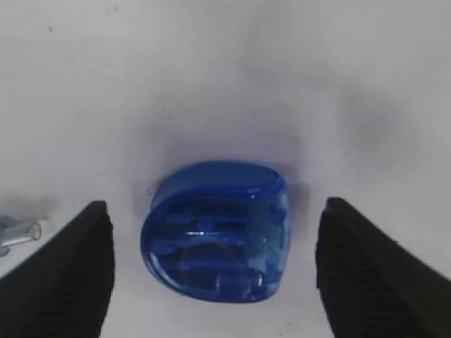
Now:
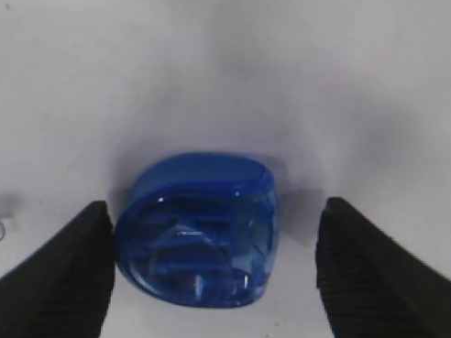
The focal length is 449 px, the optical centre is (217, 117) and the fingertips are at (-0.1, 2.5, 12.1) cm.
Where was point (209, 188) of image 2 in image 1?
[227, 192]
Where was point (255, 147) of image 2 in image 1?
[269, 154]
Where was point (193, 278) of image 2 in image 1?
[213, 275]
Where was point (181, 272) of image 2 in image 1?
[202, 269]
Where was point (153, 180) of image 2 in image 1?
[175, 185]
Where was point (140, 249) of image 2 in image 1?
[164, 247]
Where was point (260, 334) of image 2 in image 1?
[276, 331]
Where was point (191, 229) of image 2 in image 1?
[211, 229]
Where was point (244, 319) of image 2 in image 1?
[260, 314]
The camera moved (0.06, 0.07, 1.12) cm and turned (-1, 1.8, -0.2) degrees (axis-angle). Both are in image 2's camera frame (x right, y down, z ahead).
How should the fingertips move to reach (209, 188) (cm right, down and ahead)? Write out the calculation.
In image 1: (227, 192)
Lens distortion: small
Corrected for the turn = (227, 192) rotated by (1, -1.8, 0.2) degrees = (213, 184)
Disparity in x = 213 − 209 = 4 px, too small to triangulate
Depth by eye ≈ 10.7 cm
Right of the camera = (x − centre x) × depth / focal length = (209 − 217) × 10.7 / 449 = -0.2 cm
Down from the camera = (y − centre y) × depth / focal length = (188 − 117) × 10.7 / 449 = 1.7 cm
From the fingertips = (right, down, depth) − fingertips = (-0.2, 1.7, 10.7) − (-0.1, 2.5, 12.1) = (-0.1, -0.8, -1.4) cm
Is that point where the fingertips would close? maybe
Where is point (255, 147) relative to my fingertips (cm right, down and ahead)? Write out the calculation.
In image 1: (269, 154)
Lens distortion: small
Corrected for the turn = (269, 154) rotated by (1, -1.8, 0.2) degrees = (255, 146)
Disparity in y = 146 − 147 = -1 px, too small to triangulate
Depth by eye ≈ 11.9 cm
Right of the camera = (x − centre x) × depth / focal length = (255 − 217) × 11.9 / 449 = 1.0 cm
Down from the camera = (y − centre y) × depth / focal length = (147 − 117) × 11.9 / 449 = 0.8 cm
From the fingertips = (right, down, depth) − fingertips = (1.0, 0.8, 11.9) − (-0.1, 2.5, 12.1) = (1.1, -1.7, -0.2) cm
Is that point where the fingertips would close? maybe
